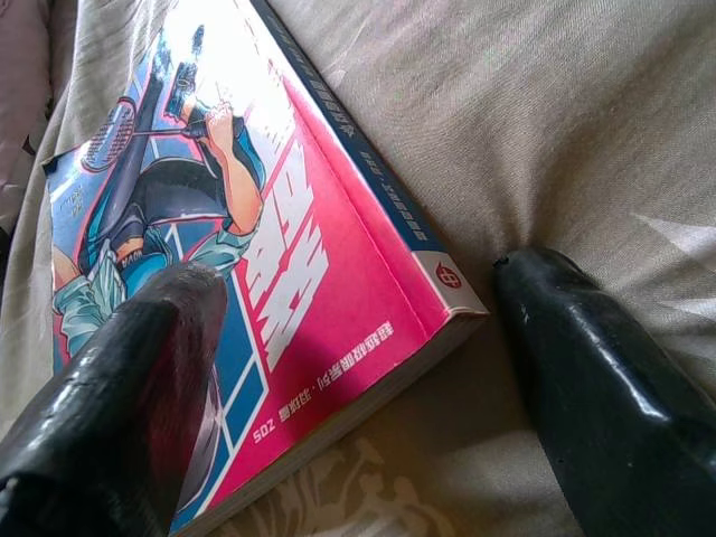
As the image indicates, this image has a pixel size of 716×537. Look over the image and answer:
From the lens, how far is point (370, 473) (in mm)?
109

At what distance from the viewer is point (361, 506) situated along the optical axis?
0.109m

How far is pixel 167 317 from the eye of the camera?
67 mm

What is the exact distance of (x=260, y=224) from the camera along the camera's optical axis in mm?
127

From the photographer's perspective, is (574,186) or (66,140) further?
(66,140)

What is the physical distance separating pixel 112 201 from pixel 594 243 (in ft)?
0.618

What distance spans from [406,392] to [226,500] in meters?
0.057

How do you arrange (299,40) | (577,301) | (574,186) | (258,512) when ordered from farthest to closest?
(299,40) → (258,512) → (574,186) → (577,301)

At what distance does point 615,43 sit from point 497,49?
0.082 feet

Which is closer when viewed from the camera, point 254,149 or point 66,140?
point 254,149

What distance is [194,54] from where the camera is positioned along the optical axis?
0.181 metres

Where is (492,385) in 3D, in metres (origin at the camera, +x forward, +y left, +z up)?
(0.093, -0.029, -0.025)

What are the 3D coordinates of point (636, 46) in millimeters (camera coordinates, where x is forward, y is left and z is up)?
(83, -54, 42)

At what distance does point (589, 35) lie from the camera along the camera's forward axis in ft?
0.291

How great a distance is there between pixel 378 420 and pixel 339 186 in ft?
0.189

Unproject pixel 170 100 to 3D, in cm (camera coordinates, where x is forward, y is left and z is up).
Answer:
(18.9, 7.8, 7.1)

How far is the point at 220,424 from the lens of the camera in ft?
0.391

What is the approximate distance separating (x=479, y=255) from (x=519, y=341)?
0.023m

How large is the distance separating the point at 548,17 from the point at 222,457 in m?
0.129

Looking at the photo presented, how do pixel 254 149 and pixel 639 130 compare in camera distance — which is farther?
pixel 254 149

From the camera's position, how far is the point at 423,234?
93 mm

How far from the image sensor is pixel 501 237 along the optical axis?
97mm

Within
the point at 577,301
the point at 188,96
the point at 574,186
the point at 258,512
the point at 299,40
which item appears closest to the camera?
the point at 577,301
